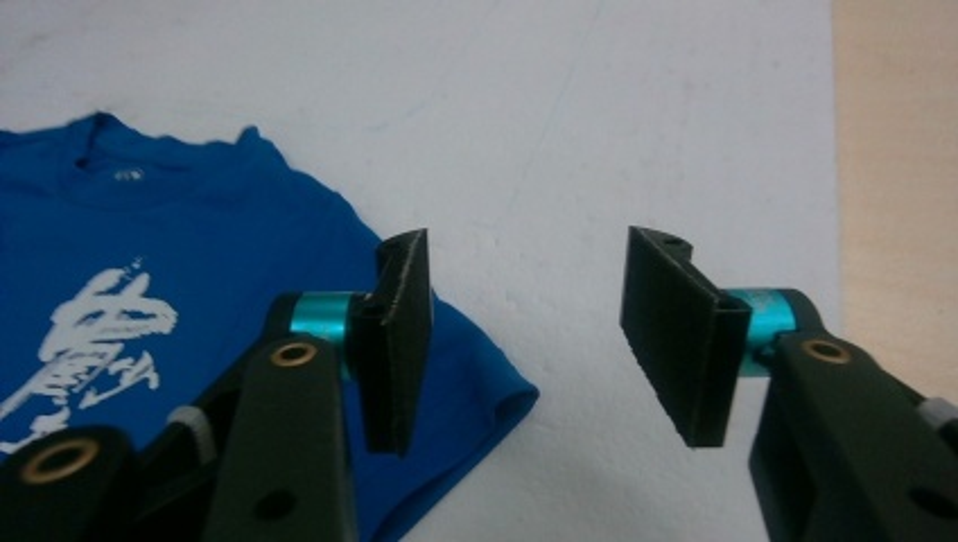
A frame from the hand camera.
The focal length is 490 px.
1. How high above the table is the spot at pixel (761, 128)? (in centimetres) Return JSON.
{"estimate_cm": 0.0}
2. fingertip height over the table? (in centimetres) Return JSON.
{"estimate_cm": 5.7}
